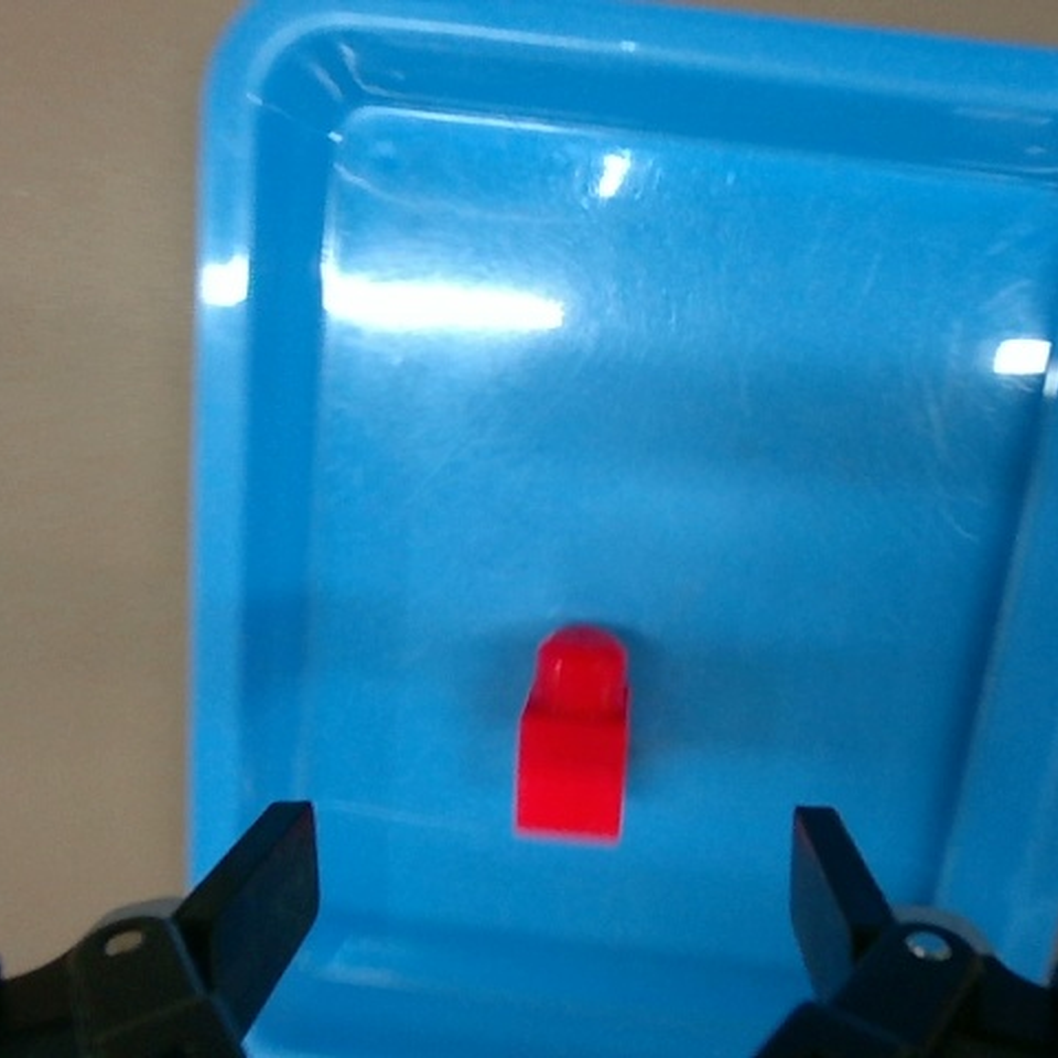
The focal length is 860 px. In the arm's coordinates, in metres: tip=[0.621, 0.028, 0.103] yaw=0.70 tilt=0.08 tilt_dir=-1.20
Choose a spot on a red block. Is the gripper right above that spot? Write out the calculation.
Red block: pixel (576, 732)
Where the gripper would land: (577, 713)
Gap right in the picture ≈ 0.000 m
Gap up in the picture ≈ -0.004 m
Picture right, in the arm's axes = (cos(yaw), sin(yaw)) = (cos(0.70), sin(0.70)) = (0.765, 0.644)
Picture up, in the arm's axes = (-sin(yaw), cos(yaw)) = (-0.644, 0.765)
Move = gap right × picture right + gap up × picture up = 0.000 × (0.765, 0.644) + (-0.004) × (-0.644, 0.765) = (0.003, -0.003) m
Goal = tip + move = (0.621, 0.028) + (0.003, -0.003) = (0.624, 0.025) m
Distance to move = √(0.003² + (-0.003)²) = 0.004 m
Lined up (within 0.02 m)? 0.004 < 0.02, so yes
